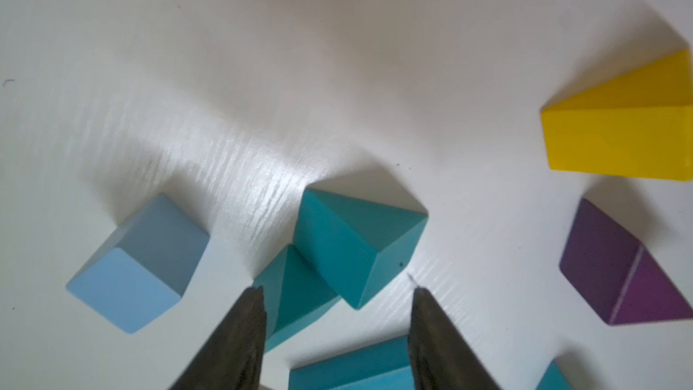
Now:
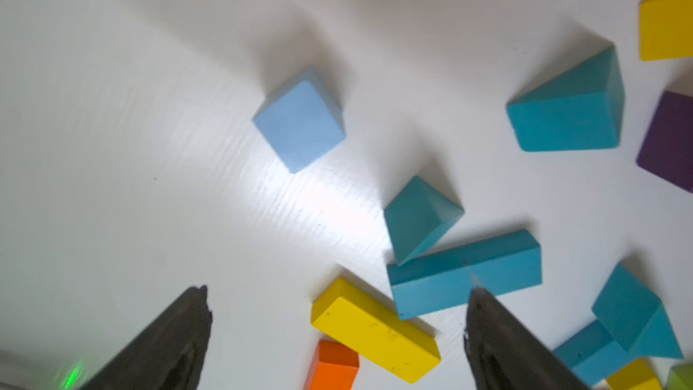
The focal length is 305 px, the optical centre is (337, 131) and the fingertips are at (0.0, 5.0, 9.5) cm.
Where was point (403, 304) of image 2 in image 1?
out of view
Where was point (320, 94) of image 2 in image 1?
[136, 259]
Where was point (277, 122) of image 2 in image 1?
[97, 287]
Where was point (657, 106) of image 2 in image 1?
[576, 212]
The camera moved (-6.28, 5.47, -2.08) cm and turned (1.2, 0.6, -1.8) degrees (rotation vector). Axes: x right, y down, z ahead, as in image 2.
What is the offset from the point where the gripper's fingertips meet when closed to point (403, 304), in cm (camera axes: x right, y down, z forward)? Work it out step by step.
In image 1: out of view, so can't triangulate
Estimated depth ≈ 18.4 cm
Right of the camera ≈ 4.0 cm
Down from the camera ≈ 9.8 cm
Offset = (right, down, depth) - fingertips = (4.0, 9.8, 18.4) - (0.0, 5.0, 9.5) = (4.0, 4.8, 8.9) cm
If I closed now, would that point be between the fingertips? no
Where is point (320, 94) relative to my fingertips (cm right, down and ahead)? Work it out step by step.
In image 1: (136, 259)
Lens distortion: small
Without the rotation = (136, 259) rotated by (-1.2, -0.6, 1.8) degrees = (125, 261)
Parallax in x = 125 - 320 = -195 px
Pixels from centre = 125 - 337 = -212 px
Depth = (focal length * move right - pixels from centre * move ahead) / parallax = (305 * (-6.28) - (-212) * (-2.08)) / (-195) = (-1915.4 - 440.96) / (-195) = -2356.36 / (-195) = 12.1 cm
Right of the camera = (x - centre x) * depth / focal length = (320 - 337) * 12.1 / 305 = -0.7 cm
Down from the camera = (y - centre y) * depth / focal length = (94 - 131) * 12.1 / 305 = -1.5 cm
Offset = (right, down, depth) - fingertips = (-0.7, -1.5, 12.1) - (0.0, 5.0, 9.5) = (-0.7, -6.5, 2.6) cm
If I closed now, would that point be between the fingertips? no
